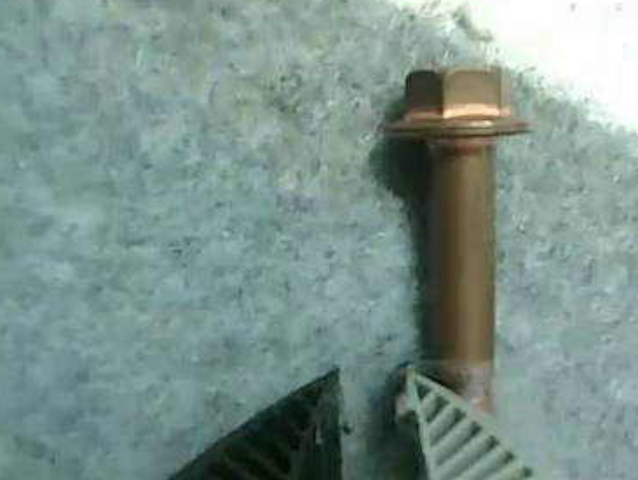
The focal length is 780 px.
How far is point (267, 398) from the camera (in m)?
0.115
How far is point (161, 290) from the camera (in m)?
0.109
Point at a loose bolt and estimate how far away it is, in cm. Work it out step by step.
Pixel: (459, 233)
Opposite edges: (427, 348), (464, 68)
Apparent span = sqrt((464 - 427)^2 + (348 - 68)^2) = 282 px
Physical span: about 4.3 cm
Depth = focal length * physical span / apparent span = 780 * 4.3 / 282 = 11.9 cm
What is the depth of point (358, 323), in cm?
11.9
